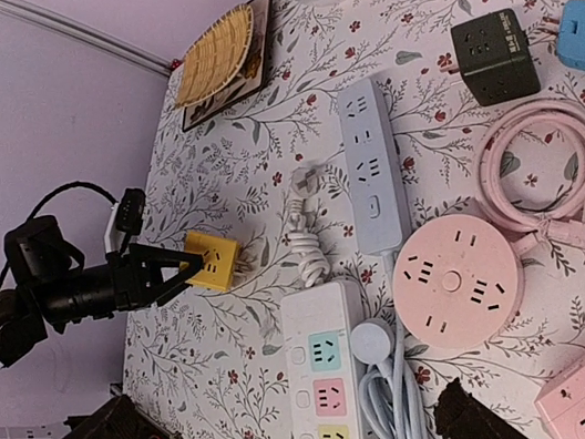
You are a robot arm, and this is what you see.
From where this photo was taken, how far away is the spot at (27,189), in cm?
The camera is 60.7 centimeters from the spot at (27,189).
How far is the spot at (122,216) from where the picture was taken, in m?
About 0.406 meters.
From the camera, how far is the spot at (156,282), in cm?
It's about 37.8 centimeters away.
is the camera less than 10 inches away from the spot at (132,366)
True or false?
false
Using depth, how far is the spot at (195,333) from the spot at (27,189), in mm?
They're about 447 millimeters apart.
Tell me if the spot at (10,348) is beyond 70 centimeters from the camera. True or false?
false
